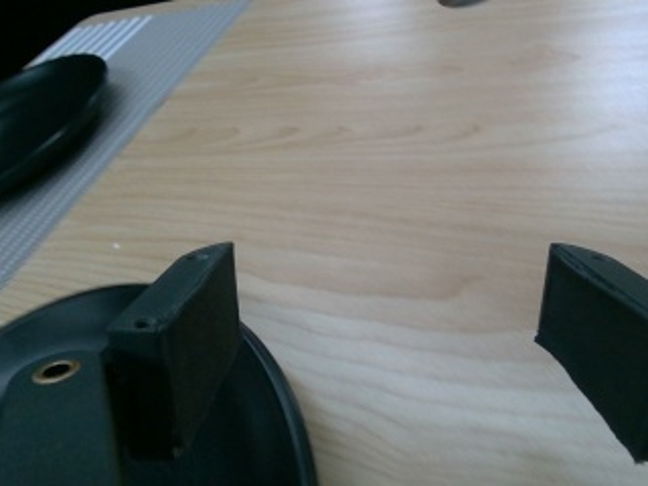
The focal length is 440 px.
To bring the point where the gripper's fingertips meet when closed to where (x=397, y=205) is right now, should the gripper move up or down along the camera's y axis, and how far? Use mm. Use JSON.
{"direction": "up", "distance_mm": 25}

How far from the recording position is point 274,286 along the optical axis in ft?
0.71

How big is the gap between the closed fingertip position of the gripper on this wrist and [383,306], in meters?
0.08

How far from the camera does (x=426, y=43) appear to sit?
11.94 inches

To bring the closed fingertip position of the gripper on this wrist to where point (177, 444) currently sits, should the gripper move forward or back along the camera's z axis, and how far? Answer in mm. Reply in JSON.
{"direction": "back", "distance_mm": 43}

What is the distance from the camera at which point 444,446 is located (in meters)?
0.15

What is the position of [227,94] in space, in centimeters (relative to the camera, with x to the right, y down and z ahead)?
(-7.6, -11.9, 35.6)

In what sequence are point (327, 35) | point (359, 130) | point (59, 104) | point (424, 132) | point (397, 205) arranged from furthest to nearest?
point (59, 104) > point (327, 35) > point (359, 130) > point (424, 132) > point (397, 205)

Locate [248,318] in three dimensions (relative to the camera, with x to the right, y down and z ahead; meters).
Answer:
(-0.035, 0.036, 0.211)

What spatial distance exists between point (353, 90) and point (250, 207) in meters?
0.11

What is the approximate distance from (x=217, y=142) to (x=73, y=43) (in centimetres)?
40.6

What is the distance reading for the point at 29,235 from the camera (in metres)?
0.33

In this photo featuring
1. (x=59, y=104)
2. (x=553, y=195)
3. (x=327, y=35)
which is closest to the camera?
(x=553, y=195)

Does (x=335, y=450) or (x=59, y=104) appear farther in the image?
(x=59, y=104)

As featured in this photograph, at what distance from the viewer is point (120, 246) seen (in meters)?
0.28

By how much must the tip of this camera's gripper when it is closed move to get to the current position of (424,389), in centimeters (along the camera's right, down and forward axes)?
(2.1, 4.8, 5.1)

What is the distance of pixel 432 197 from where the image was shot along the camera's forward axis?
0.22 metres

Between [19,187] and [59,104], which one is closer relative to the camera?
[19,187]

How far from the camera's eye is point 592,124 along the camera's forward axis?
0.21m

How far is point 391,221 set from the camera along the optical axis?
8.53 inches

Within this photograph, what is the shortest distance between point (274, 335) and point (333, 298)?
31mm

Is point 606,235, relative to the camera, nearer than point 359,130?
Yes

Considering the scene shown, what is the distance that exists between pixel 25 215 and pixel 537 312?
0.36 metres

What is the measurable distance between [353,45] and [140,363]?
32.4 centimetres

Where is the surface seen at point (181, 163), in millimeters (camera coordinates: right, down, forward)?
(-99, -56, 316)

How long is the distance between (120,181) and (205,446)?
0.23m

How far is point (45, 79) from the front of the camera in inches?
17.97
